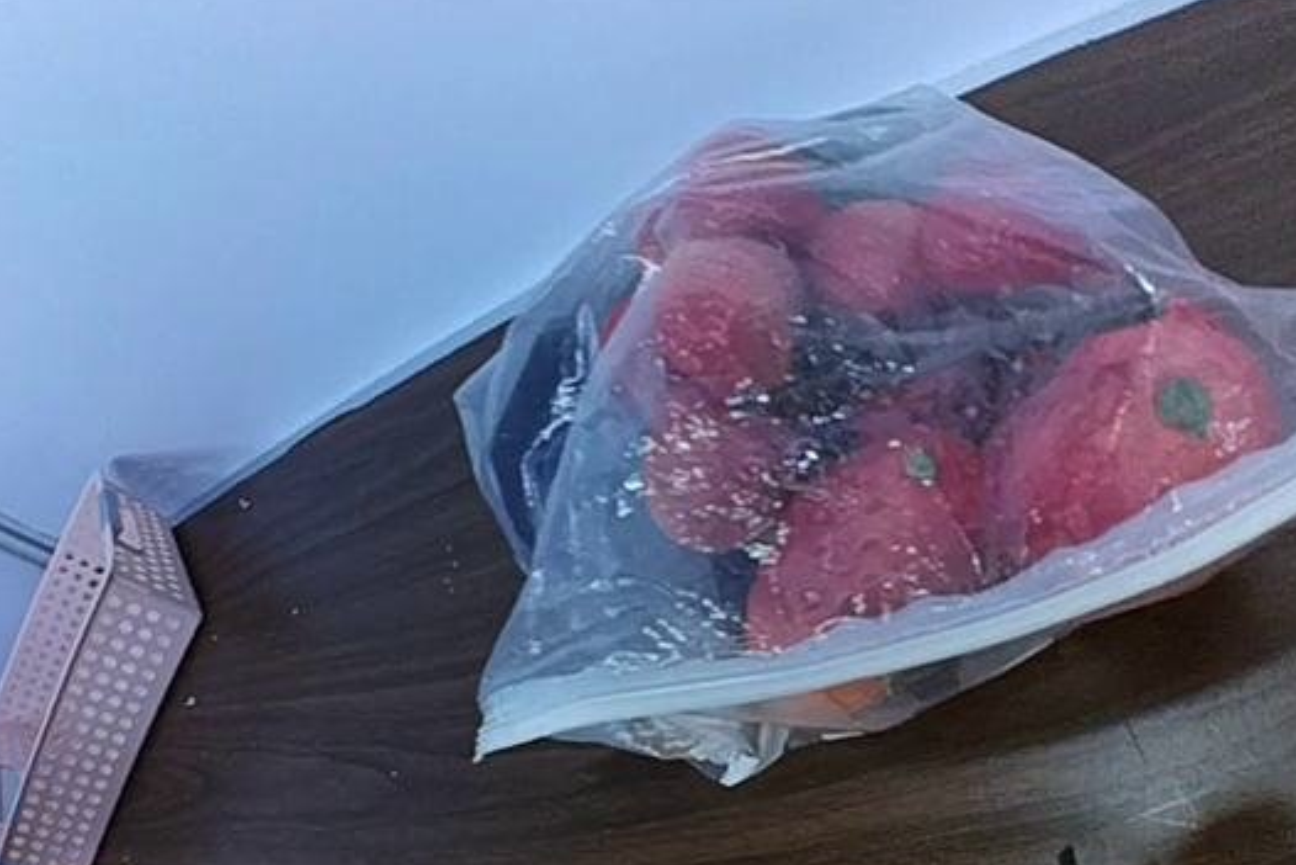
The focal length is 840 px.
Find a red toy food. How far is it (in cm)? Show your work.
Location: (730, 292)
Edge pixels: (656, 319), (789, 319)
Span in the image = 789 - 656 = 133 px
Physical span ≈ 2.9 cm
Distance = focal length * physical span / span in the image = 840 * 2.9 / 133 = 18.3 cm
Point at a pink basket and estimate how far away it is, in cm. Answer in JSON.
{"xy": [112, 624], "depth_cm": 47.6}
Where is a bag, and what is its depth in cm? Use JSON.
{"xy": [801, 407], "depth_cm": 17.1}
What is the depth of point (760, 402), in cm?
17.3
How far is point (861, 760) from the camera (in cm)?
22.9
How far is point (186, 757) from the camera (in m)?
0.472
